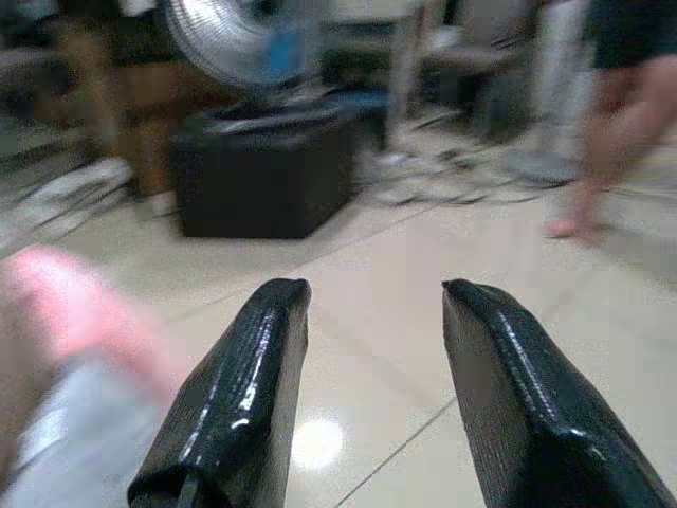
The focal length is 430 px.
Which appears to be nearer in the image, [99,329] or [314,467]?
[99,329]

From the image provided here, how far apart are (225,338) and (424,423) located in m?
0.75

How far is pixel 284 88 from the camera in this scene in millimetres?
1127

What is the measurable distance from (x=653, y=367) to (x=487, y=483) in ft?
3.32

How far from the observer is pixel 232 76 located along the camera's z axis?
40.78 inches

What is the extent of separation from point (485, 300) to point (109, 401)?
37.0 cm

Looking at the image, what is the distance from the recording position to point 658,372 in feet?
2.81

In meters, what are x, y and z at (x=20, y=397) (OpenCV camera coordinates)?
(-0.283, 0.125, 0.380)

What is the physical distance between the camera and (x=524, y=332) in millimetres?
69

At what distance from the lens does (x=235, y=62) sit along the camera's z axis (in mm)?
1028

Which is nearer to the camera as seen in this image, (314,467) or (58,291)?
(58,291)

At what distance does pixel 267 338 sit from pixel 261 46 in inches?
44.14

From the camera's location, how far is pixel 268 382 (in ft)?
0.20

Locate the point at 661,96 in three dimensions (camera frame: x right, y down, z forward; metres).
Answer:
(0.787, -0.391, 1.056)

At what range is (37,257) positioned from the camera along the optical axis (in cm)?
53.8

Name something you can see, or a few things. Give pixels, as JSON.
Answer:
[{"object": "black box", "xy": [266, 163]}]

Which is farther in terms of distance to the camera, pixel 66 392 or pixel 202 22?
pixel 202 22

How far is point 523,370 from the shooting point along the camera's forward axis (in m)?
0.06
